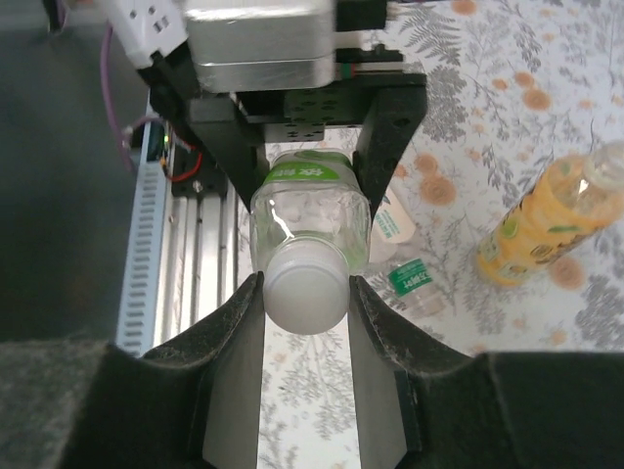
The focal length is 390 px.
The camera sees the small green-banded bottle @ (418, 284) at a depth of 0.394 meters.
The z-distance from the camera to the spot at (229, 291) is 0.442 meters.
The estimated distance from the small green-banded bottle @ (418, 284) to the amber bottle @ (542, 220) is 0.132 meters.
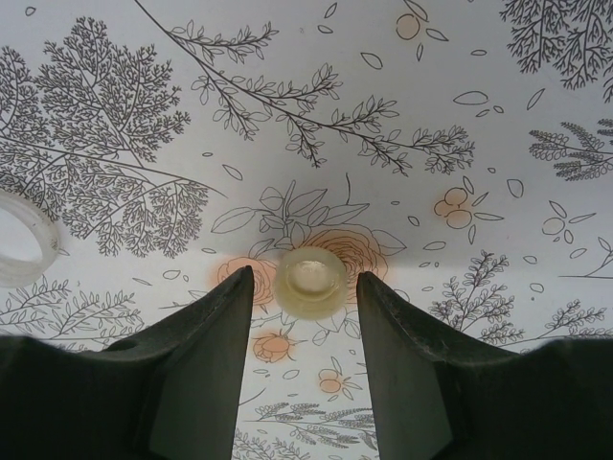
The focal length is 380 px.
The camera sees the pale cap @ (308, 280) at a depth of 0.155 meters.
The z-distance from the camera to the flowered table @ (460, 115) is 0.129 meters.
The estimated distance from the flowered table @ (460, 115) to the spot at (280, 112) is 0.062 meters.
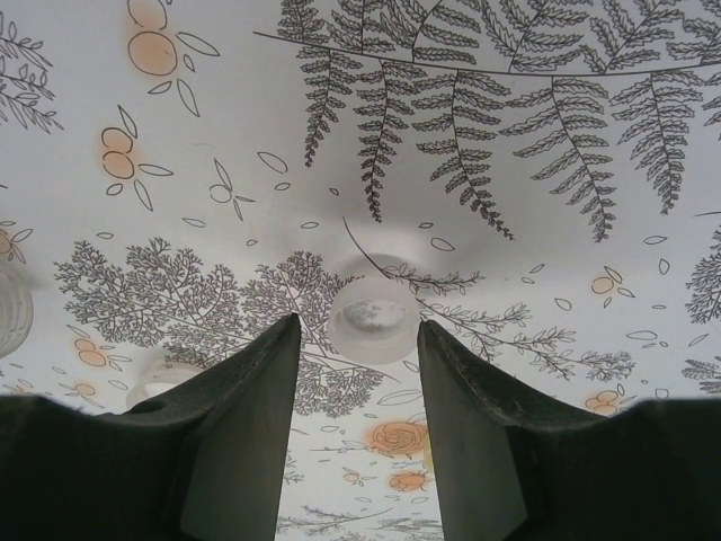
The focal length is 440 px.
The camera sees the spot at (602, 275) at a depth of 0.150 meters.
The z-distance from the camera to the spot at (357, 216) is 0.142 meters.
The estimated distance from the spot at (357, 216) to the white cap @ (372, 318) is 0.040 meters.
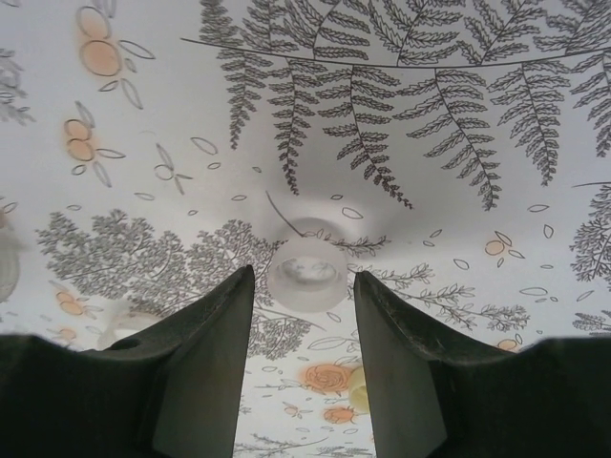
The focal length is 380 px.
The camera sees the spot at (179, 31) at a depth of 0.112 meters.
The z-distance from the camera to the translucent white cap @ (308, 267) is 0.162 meters.
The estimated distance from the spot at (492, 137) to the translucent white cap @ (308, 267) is 0.086 meters.
